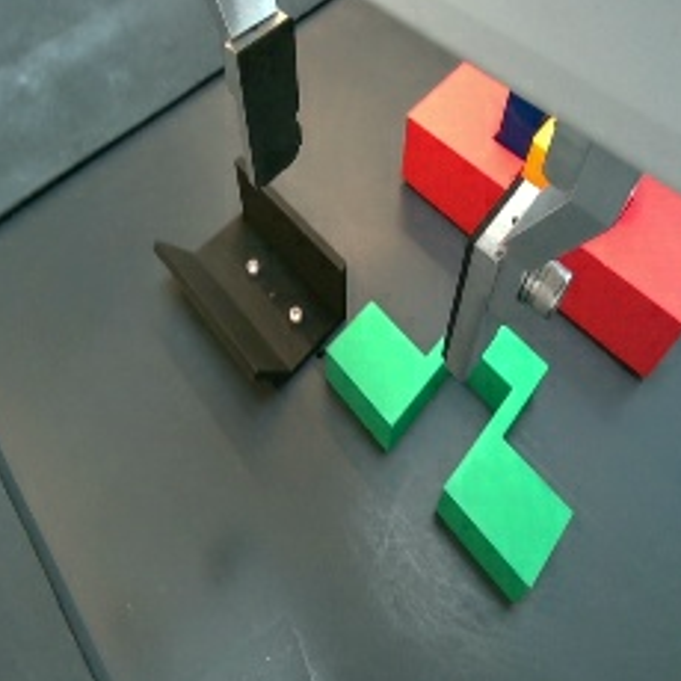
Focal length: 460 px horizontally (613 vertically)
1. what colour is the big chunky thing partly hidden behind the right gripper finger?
red
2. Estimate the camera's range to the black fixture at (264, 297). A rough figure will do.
14 inches.
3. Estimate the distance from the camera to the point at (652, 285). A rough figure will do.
12 inches.
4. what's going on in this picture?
a robot gripper is over a dark grey surface with a black angled fixture, some green angular pieces and a red block partly hidden behind a gripper finger.
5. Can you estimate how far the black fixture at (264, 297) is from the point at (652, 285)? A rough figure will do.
11 inches.
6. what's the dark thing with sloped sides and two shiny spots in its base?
a black fixture held with two screws
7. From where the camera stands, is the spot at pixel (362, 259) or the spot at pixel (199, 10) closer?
The spot at pixel (362, 259).
